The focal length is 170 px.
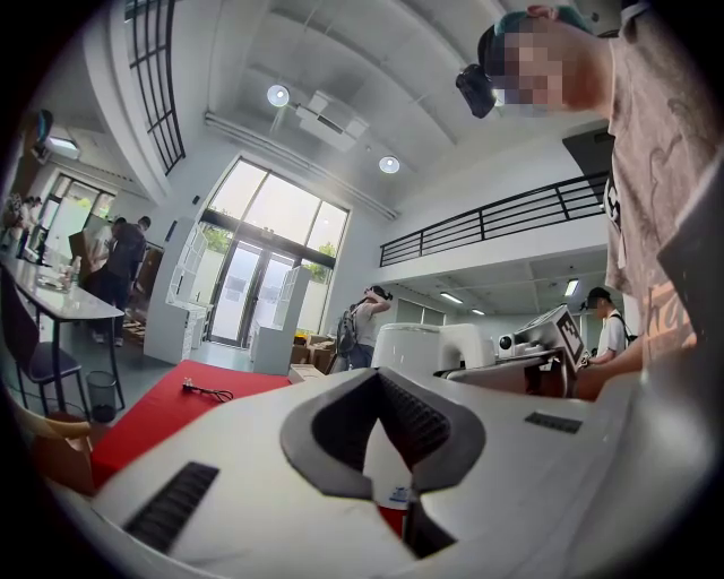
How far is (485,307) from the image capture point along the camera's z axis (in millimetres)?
4600

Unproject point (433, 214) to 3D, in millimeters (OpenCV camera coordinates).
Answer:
(1390, -1542, 3337)

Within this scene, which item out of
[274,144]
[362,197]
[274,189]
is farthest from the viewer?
[362,197]

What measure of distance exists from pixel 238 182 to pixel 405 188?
13.173ft

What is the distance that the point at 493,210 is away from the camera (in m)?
2.300

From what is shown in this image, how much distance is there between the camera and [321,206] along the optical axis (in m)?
3.760

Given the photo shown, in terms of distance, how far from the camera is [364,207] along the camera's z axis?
4.226 metres

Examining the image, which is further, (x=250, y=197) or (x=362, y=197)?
(x=362, y=197)

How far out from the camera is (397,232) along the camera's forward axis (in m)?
4.147

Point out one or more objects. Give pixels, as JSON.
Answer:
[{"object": "kettle", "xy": [424, 338]}]

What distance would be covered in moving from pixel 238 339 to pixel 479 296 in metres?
5.617

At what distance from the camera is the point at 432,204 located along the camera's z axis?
11.185ft

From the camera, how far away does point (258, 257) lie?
301.7cm

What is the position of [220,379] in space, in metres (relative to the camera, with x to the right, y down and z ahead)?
(-0.515, 0.323, 0.439)

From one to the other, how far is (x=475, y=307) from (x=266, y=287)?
18.403ft

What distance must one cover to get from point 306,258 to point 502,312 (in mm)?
5912

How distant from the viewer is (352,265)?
3931 millimetres

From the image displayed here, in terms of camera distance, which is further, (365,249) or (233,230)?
(365,249)
